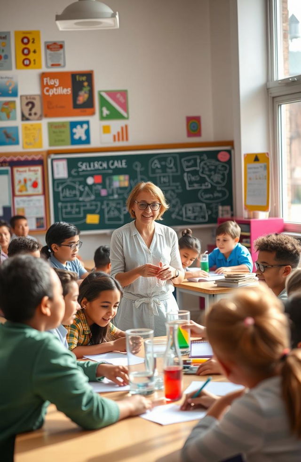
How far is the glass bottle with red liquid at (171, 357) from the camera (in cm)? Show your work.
Edge pixels: (174, 322), (172, 402)
True span ≈ 25.5 cm
Span in the image = √((174 - 172)² + (402 - 322)²) = 80 px
Focal length ≈ 570 px
Distance from the camera = focal length · true span / span in the image = 570 · 25.5 / 80 = 181.7 cm
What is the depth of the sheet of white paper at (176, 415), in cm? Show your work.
Edge pixels: (144, 419), (203, 409)
True span ≈ 17.5 cm
Span in the image = √((203 - 144)² + (419 - 409)²) = 60 px
Distance from the camera = focal length · true span / span in the image = 570 · 17.5 / 60 = 166.2 cm
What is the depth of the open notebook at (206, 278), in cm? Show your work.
Edge pixels: (185, 274), (224, 275)
True span ≈ 32.7 cm
Span in the image = √((224 - 185)² + (275 - 274)²) = 39 px
Distance from the camera = focal length · true span / span in the image = 570 · 32.7 / 39 = 477.9 cm
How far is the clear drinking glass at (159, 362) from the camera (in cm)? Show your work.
Edge pixels: (160, 337), (160, 390)
True span ≈ 17.7 cm
Span in the image = 390 - 337 = 53 px
Distance from the camera = focal length · true span / span in the image = 570 · 17.7 / 53 = 190.4 cm
